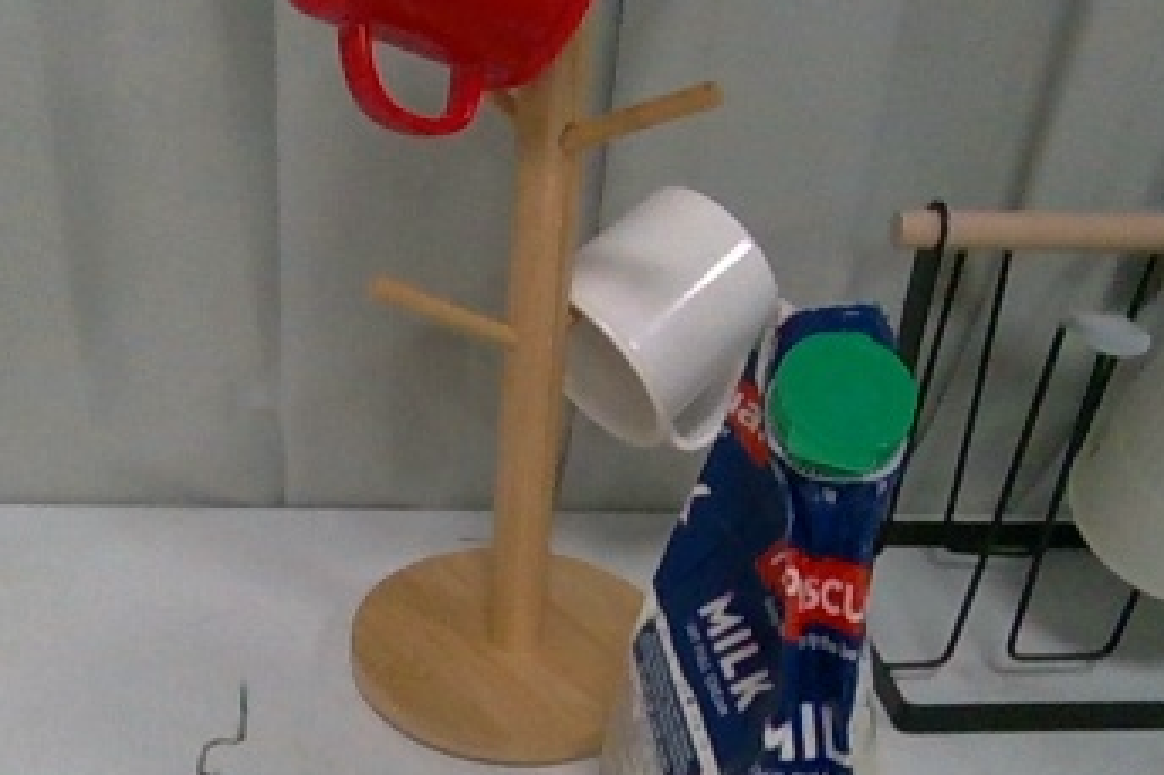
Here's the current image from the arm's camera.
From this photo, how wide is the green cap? 1.2 inches
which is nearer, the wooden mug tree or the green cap the green cap
